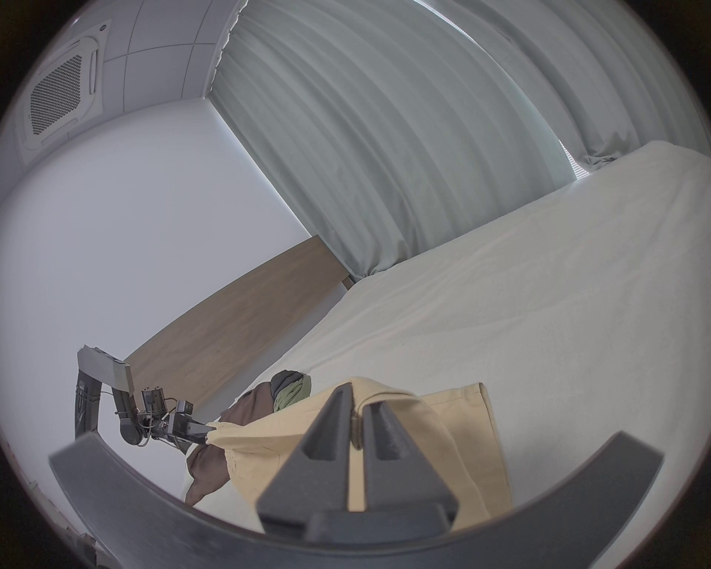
(1) For this photo, is the spot at (319, 164) or the spot at (403, 178) closer to the camera?
Solution: the spot at (403, 178)
(2) Which is nearer in depth, the spot at (322, 160) or the spot at (360, 132)?
Solution: the spot at (360, 132)
(3) Distance of the spot at (244, 191) from camera < 0.73 meters?
Solution: no
(4) Tell me if the spot at (200, 200) is beyond 0.41 meters from the camera.
Solution: yes
(5) does the spot at (362, 237) sit further than 2 meters away from the lens
Solution: no
